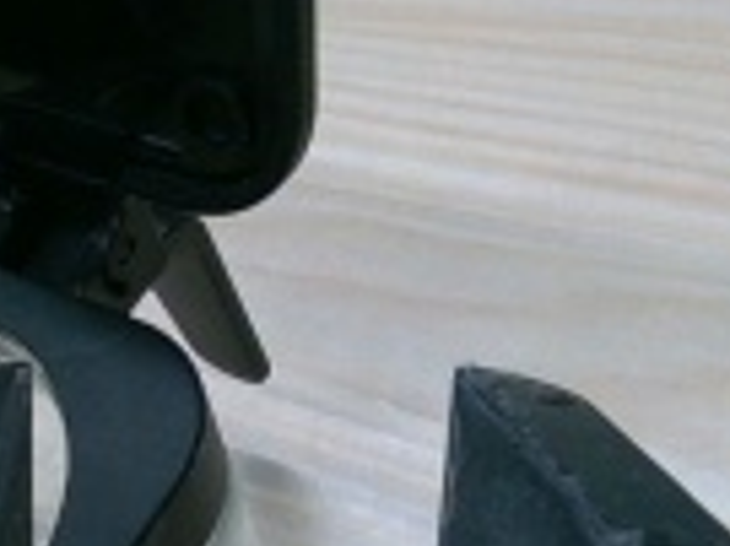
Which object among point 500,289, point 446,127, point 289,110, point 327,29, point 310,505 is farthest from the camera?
point 327,29

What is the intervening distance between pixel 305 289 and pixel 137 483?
0.122m

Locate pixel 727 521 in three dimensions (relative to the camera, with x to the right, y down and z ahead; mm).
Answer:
(58, 41, 202)

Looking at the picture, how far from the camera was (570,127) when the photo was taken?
26.3cm

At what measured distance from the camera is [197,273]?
0.167 m

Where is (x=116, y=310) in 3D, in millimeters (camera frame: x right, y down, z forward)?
(-30, 4, 139)

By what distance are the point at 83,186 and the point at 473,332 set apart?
0.344 ft

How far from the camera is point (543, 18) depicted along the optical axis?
28.6 centimetres

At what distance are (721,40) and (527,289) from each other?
77mm

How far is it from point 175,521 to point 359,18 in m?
0.193

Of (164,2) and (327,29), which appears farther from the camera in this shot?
(327,29)

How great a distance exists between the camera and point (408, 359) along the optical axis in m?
0.229

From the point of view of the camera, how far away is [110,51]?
0.131 meters

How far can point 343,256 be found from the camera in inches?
9.74

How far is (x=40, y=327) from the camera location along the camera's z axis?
0.138 metres

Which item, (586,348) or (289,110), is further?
(586,348)

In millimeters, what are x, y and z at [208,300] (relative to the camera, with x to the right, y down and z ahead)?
(-24, 4, 175)

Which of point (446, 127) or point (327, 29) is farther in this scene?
point (327, 29)

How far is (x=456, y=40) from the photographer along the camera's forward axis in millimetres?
285

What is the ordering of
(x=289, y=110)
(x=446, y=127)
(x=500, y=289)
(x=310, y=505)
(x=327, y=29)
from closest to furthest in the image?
1. (x=289, y=110)
2. (x=310, y=505)
3. (x=500, y=289)
4. (x=446, y=127)
5. (x=327, y=29)

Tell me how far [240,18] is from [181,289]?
60mm

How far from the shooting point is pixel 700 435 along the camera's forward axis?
21.3cm
